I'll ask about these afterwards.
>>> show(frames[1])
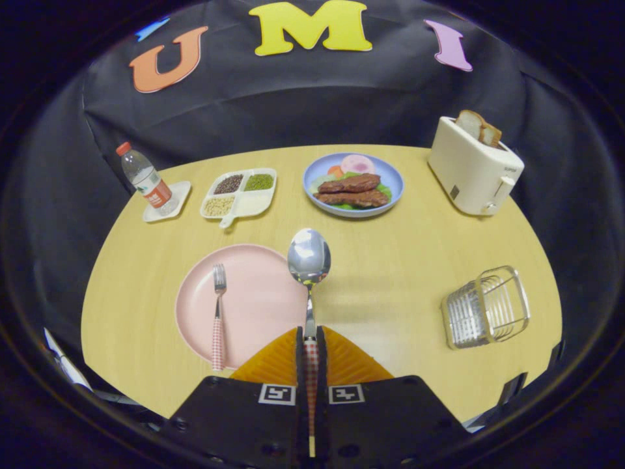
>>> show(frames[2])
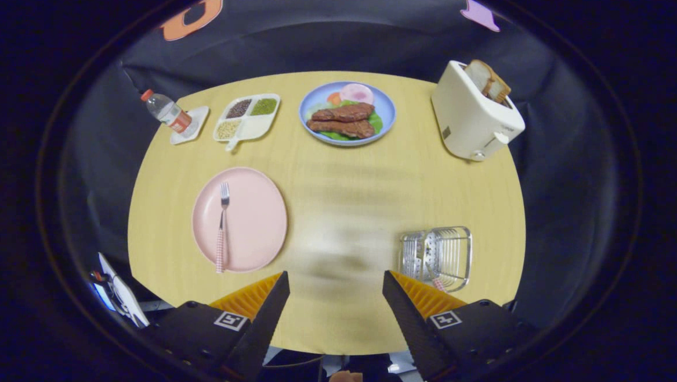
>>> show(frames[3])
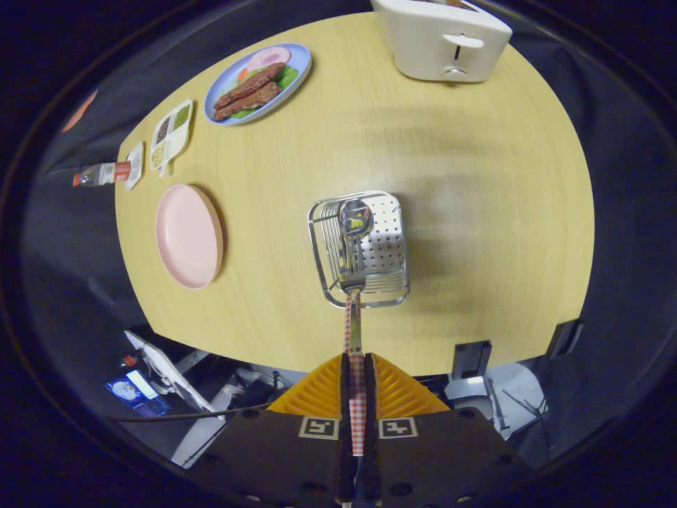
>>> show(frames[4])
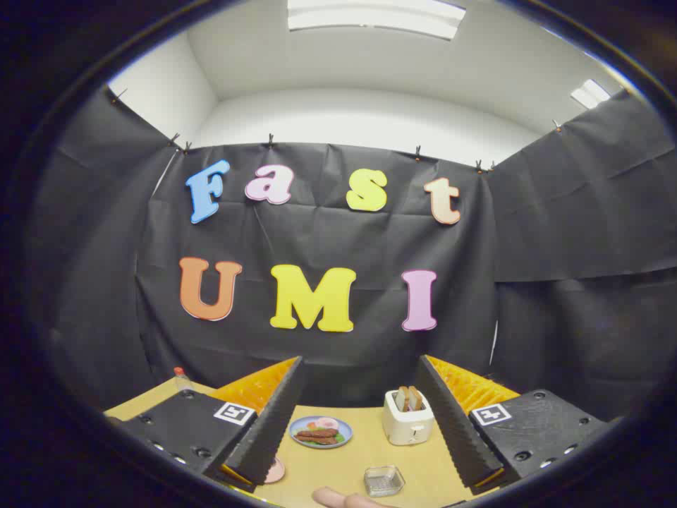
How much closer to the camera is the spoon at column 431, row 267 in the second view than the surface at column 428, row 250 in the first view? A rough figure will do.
45 millimetres
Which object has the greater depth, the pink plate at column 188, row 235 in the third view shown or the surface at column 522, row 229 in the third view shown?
the pink plate at column 188, row 235 in the third view shown
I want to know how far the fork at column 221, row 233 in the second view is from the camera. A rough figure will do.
286 millimetres
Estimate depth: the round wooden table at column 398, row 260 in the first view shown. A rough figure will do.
306 millimetres
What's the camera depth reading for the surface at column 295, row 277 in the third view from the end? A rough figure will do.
280 millimetres
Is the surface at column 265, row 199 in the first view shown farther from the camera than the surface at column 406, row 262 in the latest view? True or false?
false
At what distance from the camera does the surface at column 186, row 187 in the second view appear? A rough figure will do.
337 millimetres
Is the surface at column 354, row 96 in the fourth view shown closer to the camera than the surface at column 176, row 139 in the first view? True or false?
false
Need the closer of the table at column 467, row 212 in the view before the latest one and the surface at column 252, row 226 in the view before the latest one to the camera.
the table at column 467, row 212 in the view before the latest one
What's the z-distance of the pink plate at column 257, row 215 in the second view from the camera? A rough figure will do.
308 millimetres
